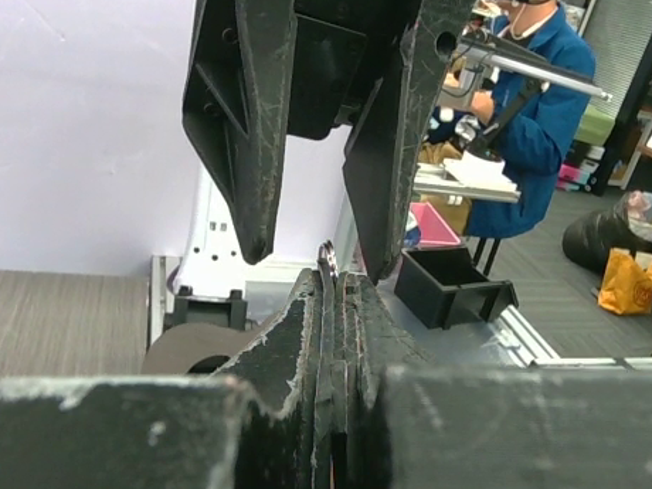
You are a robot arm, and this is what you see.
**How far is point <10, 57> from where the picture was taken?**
It's about 665 mm away.

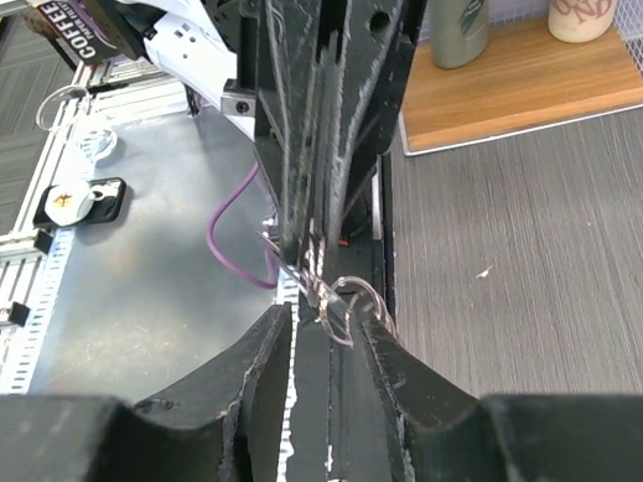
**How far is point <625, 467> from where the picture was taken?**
It's about 31 mm away.

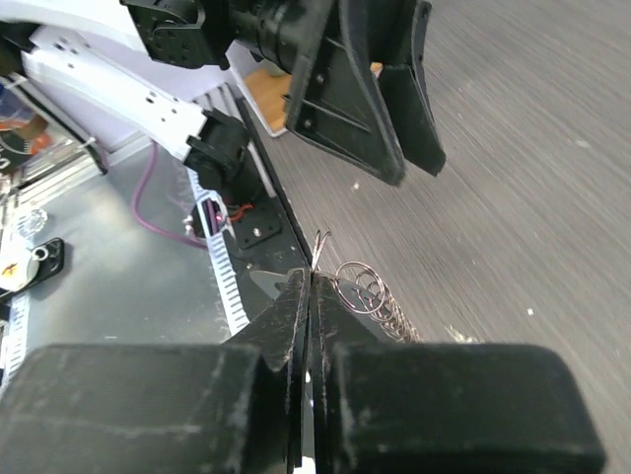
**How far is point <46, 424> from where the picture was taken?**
It's about 30 mm away.

